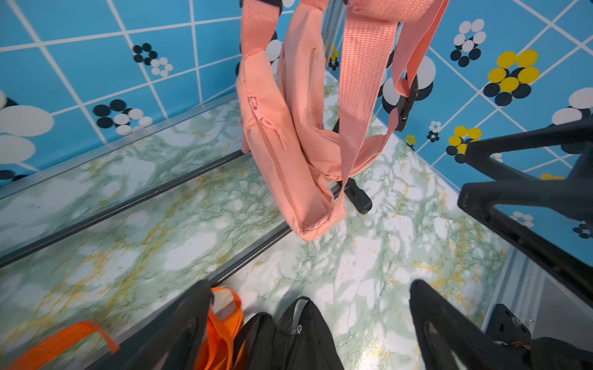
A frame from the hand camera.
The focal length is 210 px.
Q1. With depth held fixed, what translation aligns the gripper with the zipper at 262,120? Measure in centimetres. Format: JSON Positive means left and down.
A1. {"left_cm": 6.6, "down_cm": -1.5}

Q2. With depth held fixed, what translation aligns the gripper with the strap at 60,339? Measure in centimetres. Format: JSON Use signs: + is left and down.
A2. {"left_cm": 31.6, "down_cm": 21.1}

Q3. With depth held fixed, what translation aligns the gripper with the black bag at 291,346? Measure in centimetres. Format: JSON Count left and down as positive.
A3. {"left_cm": 2.3, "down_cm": 27.1}

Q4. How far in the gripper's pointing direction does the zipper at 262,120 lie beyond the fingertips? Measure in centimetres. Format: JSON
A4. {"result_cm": 25.3}

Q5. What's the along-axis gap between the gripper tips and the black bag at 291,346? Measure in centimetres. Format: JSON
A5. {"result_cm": 10.7}

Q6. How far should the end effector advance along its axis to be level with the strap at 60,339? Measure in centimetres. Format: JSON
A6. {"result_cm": 8.6}

